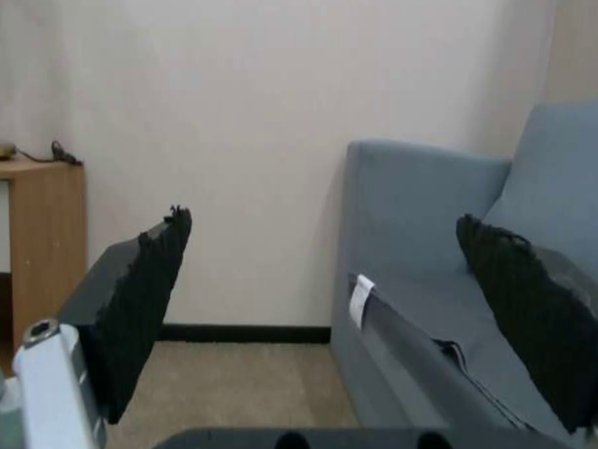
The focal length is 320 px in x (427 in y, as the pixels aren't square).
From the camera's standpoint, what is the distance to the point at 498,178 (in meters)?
1.044

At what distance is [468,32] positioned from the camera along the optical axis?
1152 mm

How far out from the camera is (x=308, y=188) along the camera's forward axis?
1115 millimetres

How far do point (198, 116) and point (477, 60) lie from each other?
3.318 ft

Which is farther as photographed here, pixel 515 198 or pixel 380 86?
pixel 380 86

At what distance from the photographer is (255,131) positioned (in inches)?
41.71

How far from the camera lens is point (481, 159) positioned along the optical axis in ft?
3.410

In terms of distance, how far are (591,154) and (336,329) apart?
77.4 centimetres

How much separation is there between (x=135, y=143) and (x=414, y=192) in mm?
887

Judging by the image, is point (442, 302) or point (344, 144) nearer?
point (442, 302)

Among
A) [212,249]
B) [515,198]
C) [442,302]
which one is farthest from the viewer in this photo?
[212,249]

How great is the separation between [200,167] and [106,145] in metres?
0.285

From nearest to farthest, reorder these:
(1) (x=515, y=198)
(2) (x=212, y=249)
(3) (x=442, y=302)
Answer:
(3) (x=442, y=302), (1) (x=515, y=198), (2) (x=212, y=249)

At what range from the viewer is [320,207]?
1.132 meters

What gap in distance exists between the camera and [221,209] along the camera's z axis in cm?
106.7

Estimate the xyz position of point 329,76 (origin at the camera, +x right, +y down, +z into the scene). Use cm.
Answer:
(10.3, -37.9, 108.3)

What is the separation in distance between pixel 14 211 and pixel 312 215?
79.6 cm

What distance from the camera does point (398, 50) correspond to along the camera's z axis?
111.5 cm

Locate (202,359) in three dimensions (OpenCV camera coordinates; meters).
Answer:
(-0.308, 0.322, 1.016)

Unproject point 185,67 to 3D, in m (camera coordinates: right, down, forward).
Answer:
(-0.358, -0.371, 0.997)

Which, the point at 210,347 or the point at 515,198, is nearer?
the point at 515,198

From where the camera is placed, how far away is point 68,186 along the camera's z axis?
33.70 inches

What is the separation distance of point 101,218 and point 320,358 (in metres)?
0.796
